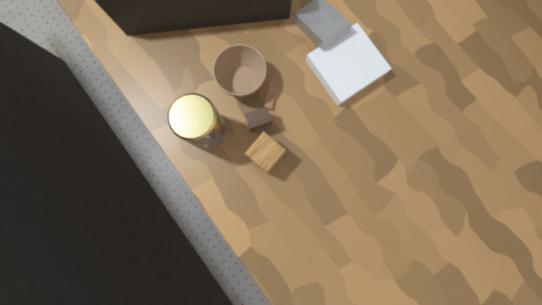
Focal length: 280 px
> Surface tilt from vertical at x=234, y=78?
90°.
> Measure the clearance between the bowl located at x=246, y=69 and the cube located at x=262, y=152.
7 cm.
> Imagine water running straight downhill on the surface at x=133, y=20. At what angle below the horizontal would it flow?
90°.
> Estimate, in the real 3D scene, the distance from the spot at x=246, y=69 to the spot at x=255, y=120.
12 cm.
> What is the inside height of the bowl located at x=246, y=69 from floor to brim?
5 cm.
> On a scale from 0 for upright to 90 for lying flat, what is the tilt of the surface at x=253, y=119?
90°.
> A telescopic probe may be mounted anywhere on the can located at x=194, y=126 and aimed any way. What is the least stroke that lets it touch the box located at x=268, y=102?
8 cm.
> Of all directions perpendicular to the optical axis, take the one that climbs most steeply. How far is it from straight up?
83°.
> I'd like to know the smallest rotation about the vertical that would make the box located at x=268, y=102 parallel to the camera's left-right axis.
79°.
